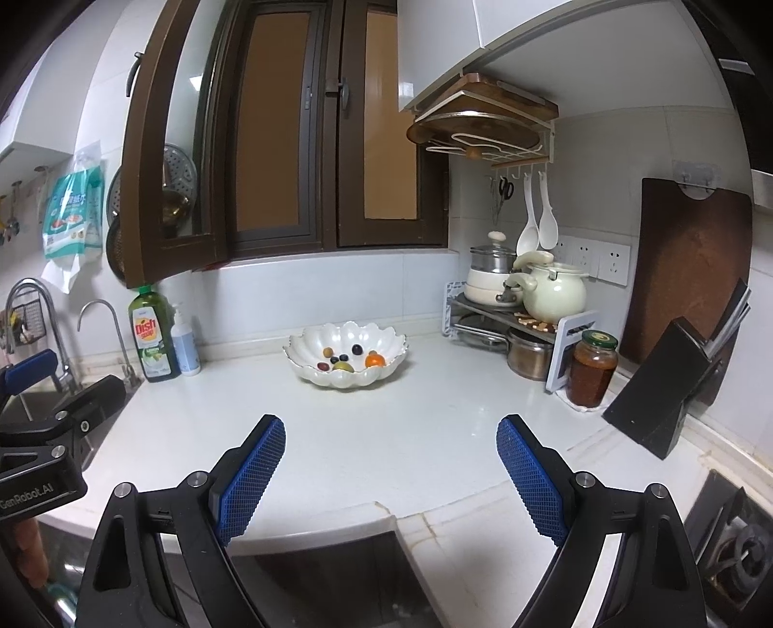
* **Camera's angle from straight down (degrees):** 73
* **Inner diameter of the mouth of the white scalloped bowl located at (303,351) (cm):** 26.5
